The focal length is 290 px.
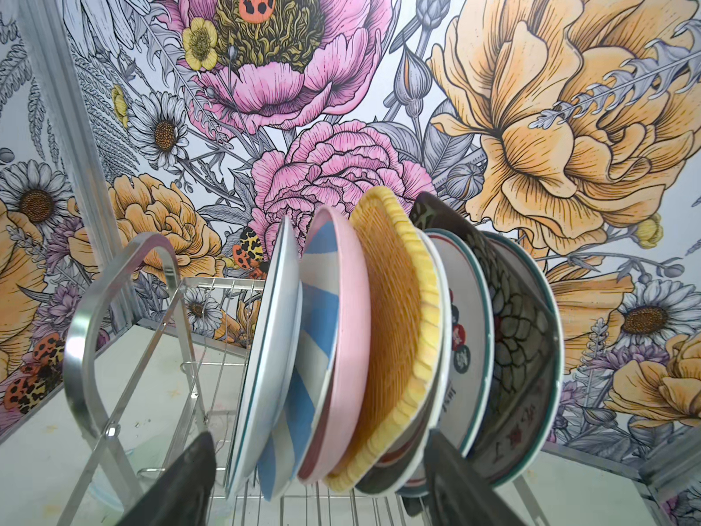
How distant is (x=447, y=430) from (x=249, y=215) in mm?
468

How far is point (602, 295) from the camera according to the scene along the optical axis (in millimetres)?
504

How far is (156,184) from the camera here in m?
0.535

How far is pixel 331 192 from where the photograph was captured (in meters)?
0.497

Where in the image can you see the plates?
(399, 319)

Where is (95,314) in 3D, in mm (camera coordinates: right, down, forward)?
(-167, 31, 173)

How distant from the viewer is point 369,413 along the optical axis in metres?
0.181

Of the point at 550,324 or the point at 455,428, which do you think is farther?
the point at 455,428

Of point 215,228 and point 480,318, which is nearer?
point 480,318

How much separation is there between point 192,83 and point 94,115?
21.2 centimetres

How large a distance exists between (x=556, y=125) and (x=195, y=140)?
1.750 feet

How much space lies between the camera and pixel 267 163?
490 millimetres

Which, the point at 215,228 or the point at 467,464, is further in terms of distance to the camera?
the point at 215,228

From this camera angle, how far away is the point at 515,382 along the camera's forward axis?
16.7 centimetres

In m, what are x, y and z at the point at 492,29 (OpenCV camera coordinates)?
(0.164, -0.257, 0.384)

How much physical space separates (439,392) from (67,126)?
2.264ft

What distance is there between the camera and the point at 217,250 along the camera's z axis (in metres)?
0.584

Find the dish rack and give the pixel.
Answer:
(84,327)

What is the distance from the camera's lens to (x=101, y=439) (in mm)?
179
